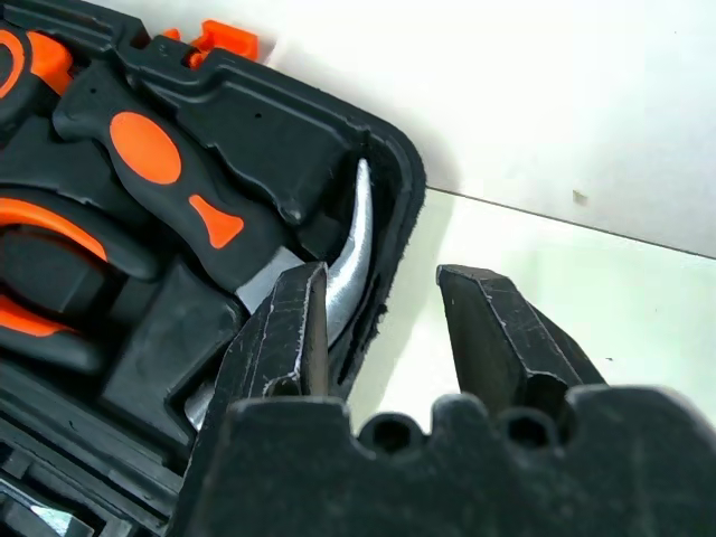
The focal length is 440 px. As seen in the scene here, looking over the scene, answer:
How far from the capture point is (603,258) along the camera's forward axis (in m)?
0.189

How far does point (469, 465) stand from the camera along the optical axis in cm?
5.3

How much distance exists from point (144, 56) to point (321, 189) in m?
0.093

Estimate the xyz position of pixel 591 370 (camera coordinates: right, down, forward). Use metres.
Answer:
(0.035, 0.016, 0.065)

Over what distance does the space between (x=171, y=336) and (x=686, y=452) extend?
138mm

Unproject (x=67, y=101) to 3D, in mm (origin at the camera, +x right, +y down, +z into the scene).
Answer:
(-114, -66, 172)

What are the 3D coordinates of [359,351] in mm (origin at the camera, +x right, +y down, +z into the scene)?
(2, 29, 150)

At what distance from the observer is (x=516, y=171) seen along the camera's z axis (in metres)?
0.194

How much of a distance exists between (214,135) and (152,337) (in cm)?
8.0

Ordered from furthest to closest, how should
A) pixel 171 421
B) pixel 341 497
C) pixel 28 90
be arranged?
pixel 28 90 → pixel 171 421 → pixel 341 497

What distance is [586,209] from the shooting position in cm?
19.6

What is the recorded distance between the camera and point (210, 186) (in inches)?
6.37

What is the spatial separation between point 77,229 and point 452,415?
151 mm

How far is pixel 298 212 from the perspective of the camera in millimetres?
161

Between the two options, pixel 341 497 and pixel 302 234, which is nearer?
pixel 341 497

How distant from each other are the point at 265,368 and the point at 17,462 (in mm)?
127

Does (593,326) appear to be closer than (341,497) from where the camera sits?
No

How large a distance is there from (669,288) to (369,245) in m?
0.131

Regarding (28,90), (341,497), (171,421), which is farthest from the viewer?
(28,90)

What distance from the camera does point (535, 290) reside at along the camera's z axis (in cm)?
18.5

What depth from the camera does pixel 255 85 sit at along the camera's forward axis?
0.175 m

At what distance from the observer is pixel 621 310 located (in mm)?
181
